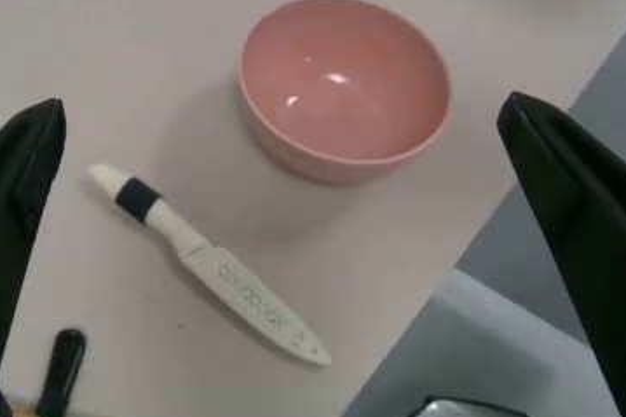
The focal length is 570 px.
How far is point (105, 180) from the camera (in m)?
0.40
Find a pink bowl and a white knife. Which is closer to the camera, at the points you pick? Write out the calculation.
Pink bowl: pixel (342, 67), depth: about 45.0 cm
White knife: pixel (206, 259), depth: about 37.3 cm
Compare the depths: 37.3 < 45.0
Answer: white knife
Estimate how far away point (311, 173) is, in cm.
38.0
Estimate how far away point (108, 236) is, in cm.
39.0
